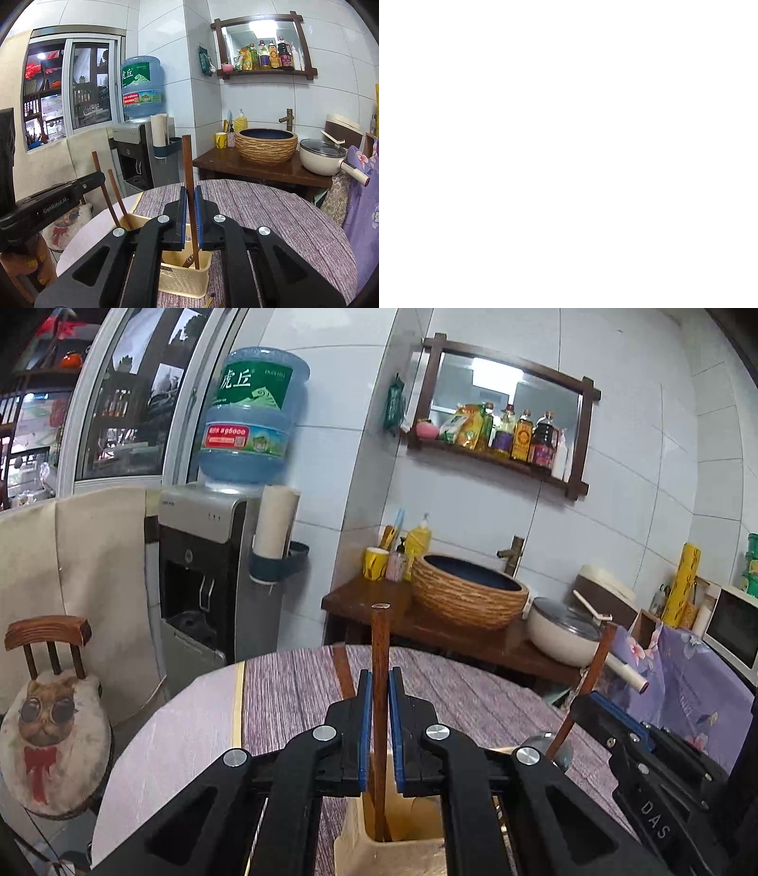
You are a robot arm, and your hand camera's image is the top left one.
Measured in 3D, the distance from the spot at 302,107 to the spot at 245,191 is 77.6 centimeters.
Comparing how far the spot at 310,106 and the spot at 187,174 are from the camera, the nearer is the spot at 187,174.
Relative to the camera, the spot at 153,41 sits at a depth of 81.1 centimeters.
From the camera, the spot at 302,107 is more distant than the spot at 245,191 by 26.1 centimeters.
The vector from the spot at 187,174 to the spot at 310,106 has a length of 107.1 centimeters.
The camera sees the spot at 163,89 at a depth of 88.9 centimeters.
The estimated depth of the spot at 83,53 from the camera is 62.7 centimeters.
